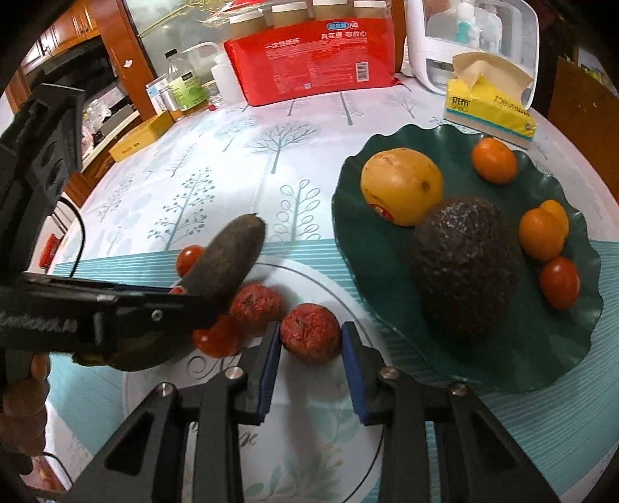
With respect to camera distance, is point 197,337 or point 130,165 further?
point 130,165

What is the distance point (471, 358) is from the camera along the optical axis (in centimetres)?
8.8

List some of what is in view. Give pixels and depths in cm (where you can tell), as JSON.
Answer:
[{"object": "dark green wavy-edged plate", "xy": [542, 348]}, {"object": "yellow sticker-marked fruit", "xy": [402, 185], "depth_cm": 12.0}, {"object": "red pack", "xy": [313, 58]}, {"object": "rough red fruit", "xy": [309, 333], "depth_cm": 10.6}, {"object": "white plate", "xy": [321, 426], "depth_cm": 10.5}, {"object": "yellow tissue box", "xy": [489, 108]}]

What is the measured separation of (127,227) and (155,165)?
15.6cm

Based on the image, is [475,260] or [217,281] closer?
[475,260]

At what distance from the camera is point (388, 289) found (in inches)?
4.61

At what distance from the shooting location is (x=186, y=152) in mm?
308

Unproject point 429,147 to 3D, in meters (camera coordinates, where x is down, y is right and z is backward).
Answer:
(-0.112, 0.113, -0.183)

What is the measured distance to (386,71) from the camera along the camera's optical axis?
0.298 meters

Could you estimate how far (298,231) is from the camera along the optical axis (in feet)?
0.576

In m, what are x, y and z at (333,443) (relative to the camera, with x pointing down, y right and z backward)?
(0.093, 0.012, -0.098)

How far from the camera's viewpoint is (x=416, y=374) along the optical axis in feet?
0.361

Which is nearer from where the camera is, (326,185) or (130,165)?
(326,185)

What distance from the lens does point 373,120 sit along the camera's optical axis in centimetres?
25.3

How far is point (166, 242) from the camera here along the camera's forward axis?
201 mm

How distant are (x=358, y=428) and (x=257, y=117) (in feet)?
1.346

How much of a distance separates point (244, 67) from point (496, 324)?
1.462ft

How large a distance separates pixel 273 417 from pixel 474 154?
10.02 inches
